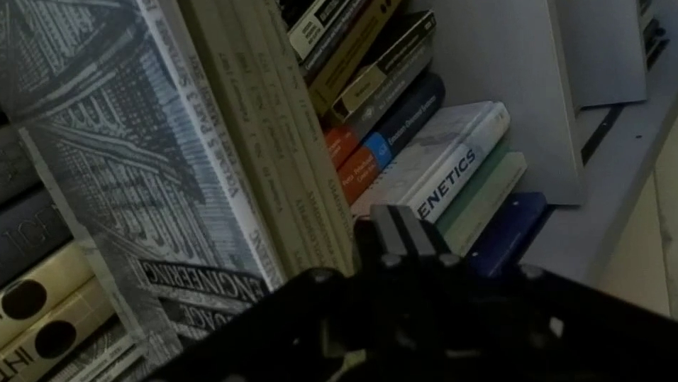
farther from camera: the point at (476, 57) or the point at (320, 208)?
point at (476, 57)

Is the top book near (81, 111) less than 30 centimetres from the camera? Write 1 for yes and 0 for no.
1

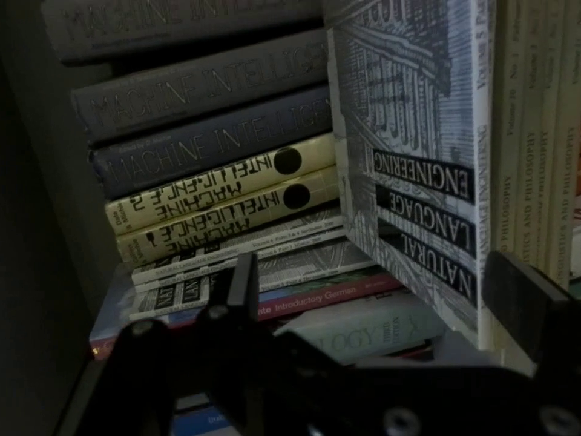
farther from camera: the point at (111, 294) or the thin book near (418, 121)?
point at (111, 294)

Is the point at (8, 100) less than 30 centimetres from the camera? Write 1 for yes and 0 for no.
0

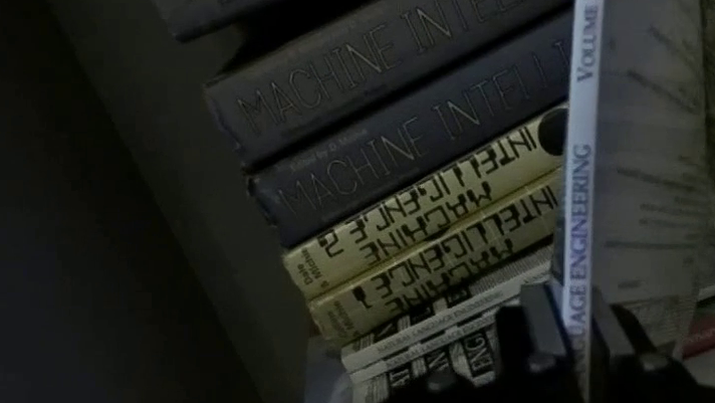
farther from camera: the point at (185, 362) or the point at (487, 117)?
point at (185, 362)

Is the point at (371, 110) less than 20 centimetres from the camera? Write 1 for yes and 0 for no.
0

